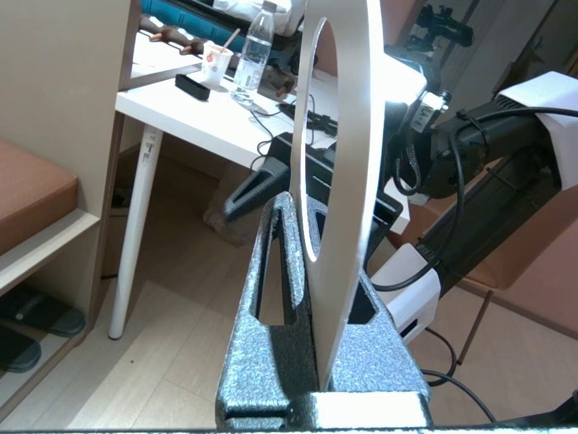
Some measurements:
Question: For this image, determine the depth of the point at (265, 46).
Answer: Looks like 907 millimetres.

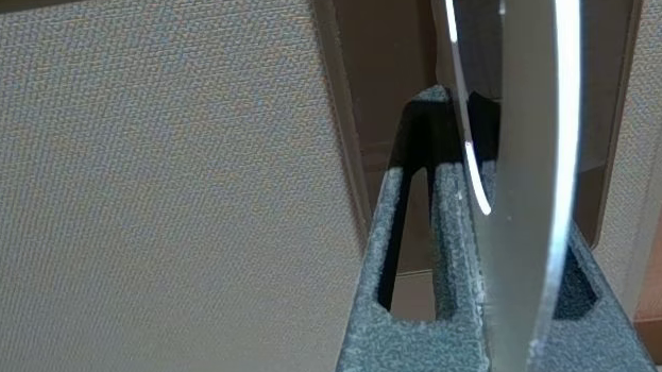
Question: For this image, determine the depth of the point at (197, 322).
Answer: Looks like 250 millimetres.

